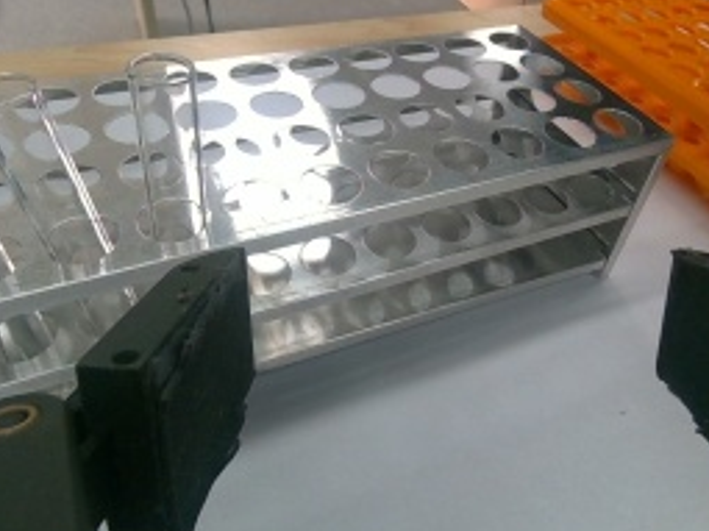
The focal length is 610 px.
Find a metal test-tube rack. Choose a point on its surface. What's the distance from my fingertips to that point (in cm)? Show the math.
Where the fingertips would meet: pixel (445, 318), depth ~ 11.4 cm
Metal test-tube rack: pixel (429, 165), depth ~ 19.4 cm
Forward = object depth - fingertip depth = 19.4 - 11.4 = 8.0 cm
Right of the fingertips ~ 0.2 cm
Down from the fingertips ~ -4.4 cm
Straight-line distance = sqrt(forward**2 + right**2 + down**2) = sqrt(8.0**2 + 0.2**2 + (-4.4)**2) = 9.1 cm
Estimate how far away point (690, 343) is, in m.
0.09
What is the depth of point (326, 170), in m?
0.19
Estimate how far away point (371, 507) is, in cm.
19.0
